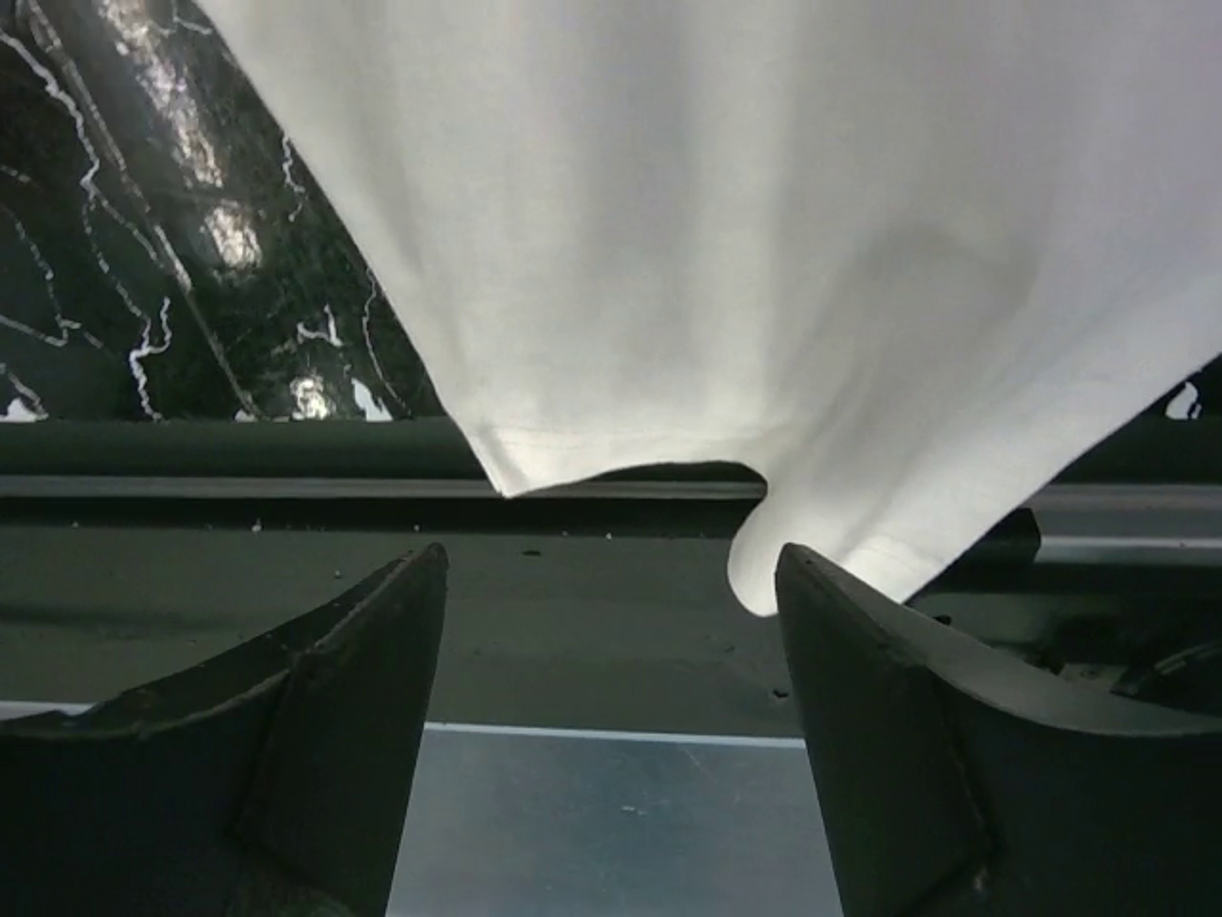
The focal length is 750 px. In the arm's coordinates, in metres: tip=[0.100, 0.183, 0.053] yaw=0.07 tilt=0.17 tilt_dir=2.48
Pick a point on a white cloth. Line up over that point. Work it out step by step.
White cloth: pixel (875, 253)
Spot straight below the gripper: (634, 418)
Gap right in the image ≈ 0.047 m
Gap up in the image ≈ 0.046 m
Image right, in the arm's axes = (cos(yaw), sin(yaw)) = (cos(0.07), sin(0.07)) = (0.998, 0.070)
Image up, in the arm's axes = (-sin(yaw), cos(yaw)) = (-0.070, 0.998)
Move = gap right * image right + gap up * image up = 0.047 * (0.998, 0.070) + 0.046 * (-0.070, 0.998) = (0.044, 0.049) m
New position = tip + move = (0.100, 0.183) + (0.044, 0.049) = (0.144, 0.232) m
Distance to move = sqrt(0.044^2 + 0.049^2) = 0.066 m
Lined up before the move (within 0.02 m)? 0.066 >= 0.02, so no
